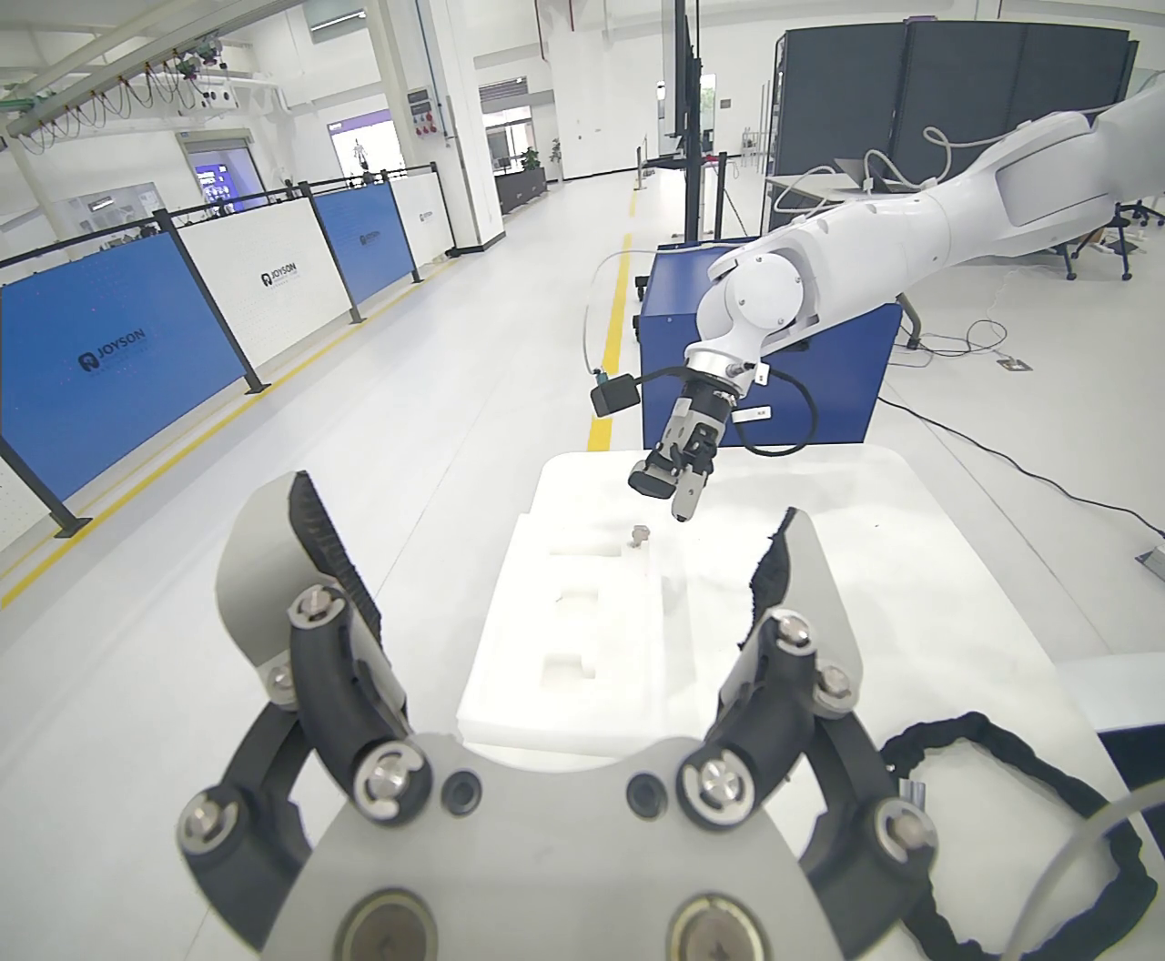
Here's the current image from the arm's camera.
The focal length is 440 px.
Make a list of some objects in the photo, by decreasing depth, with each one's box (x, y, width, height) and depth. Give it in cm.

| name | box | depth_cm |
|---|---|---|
| white barrier panel | [391, 172, 63, 95] | 502.6 |
| blue barrier panel | [317, 184, 98, 120] | 417.0 |
| white barrier panel | [180, 199, 170, 168] | 320.9 |
| dark gray partition screen | [890, 22, 136, 160] | 266.6 |
| small metal part | [898, 779, 28, 32] | 31.4 |
| small metal part | [288, 584, 56, 46] | 8.3 |
| small metal part | [817, 664, 33, 35] | 8.0 |
| small metal part | [875, 798, 62, 66] | 6.3 |
| small metal part | [177, 792, 61, 63] | 6.3 |
| small metal part | [626, 773, 41, 47] | 6.2 |
| small metal part | [680, 750, 75, 77] | 5.8 |
| small metal part | [336, 890, 102, 71] | 5.0 |
| small metal part | [668, 895, 100, 66] | 4.9 |

